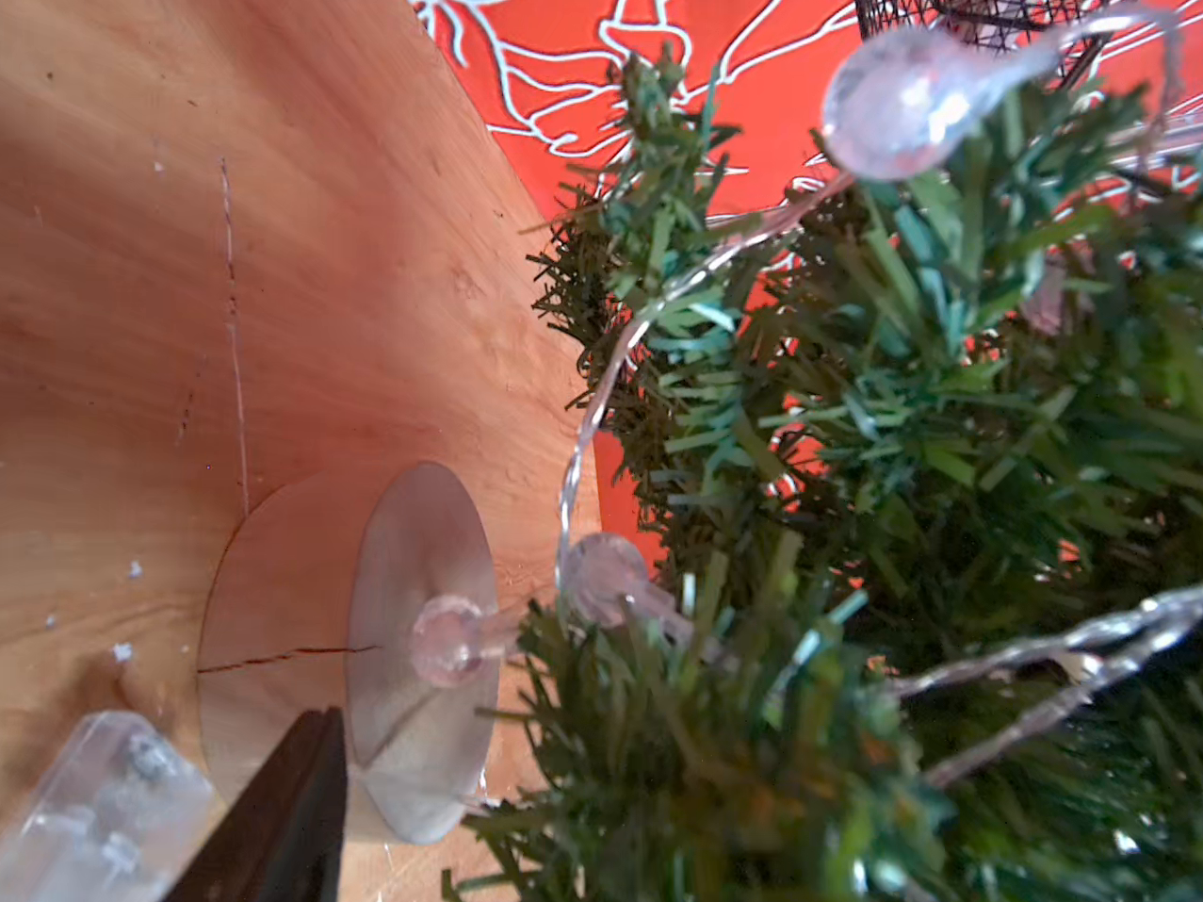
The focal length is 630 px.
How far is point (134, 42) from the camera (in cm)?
18.4
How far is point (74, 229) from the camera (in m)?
0.157
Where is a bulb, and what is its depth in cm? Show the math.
Location: (913, 89)
Opposite edges: (864, 43), (960, 139)
Span in pixels = sqrt((960 - 864)^2 + (139 - 43)^2) = 136 px
True span: about 1.7 cm
Distance from the camera = focal length * true span / span in pixels = 630 * 1.7 / 136 = 7.9 cm
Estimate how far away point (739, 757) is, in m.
0.073
